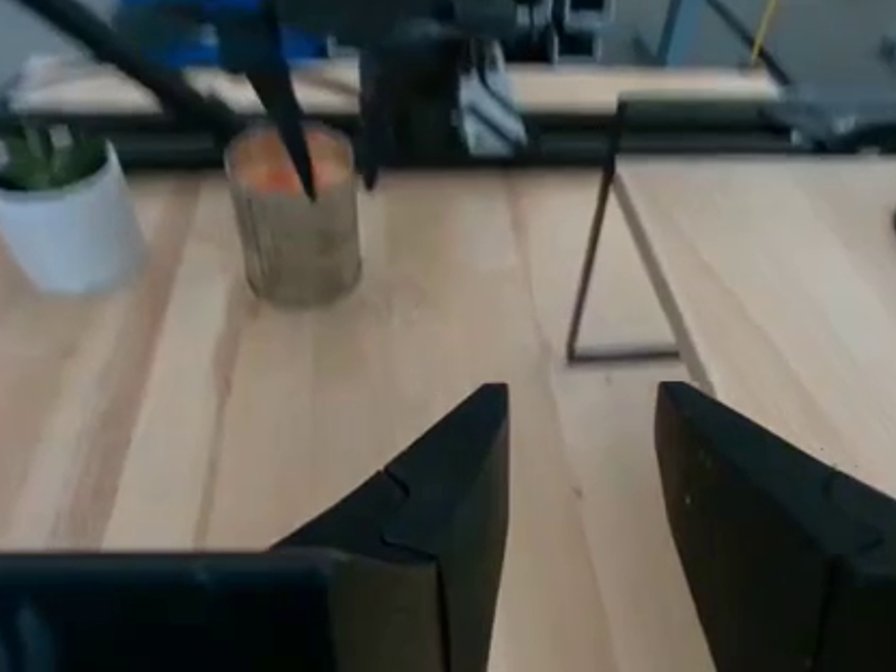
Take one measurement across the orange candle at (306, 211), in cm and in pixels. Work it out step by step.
Physical size ≈ 7.1 cm
Endpoints: (238, 224), (357, 202)
Size in the image = √((357 − 238)² + (224 − 202)²) = 121 px
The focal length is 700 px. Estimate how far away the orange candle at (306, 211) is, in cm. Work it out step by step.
Depth = focal length × physical size ÷ size in the image = 700 × 7.1 ÷ 121 = 41.1 cm
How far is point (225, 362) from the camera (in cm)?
41.5
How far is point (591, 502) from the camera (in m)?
0.369
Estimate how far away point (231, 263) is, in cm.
47.7
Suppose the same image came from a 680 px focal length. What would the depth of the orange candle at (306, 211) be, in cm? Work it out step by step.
Depth = focal length × physical size ÷ size in the image = 680 × 7.1 ÷ 121 = 39.9 cm
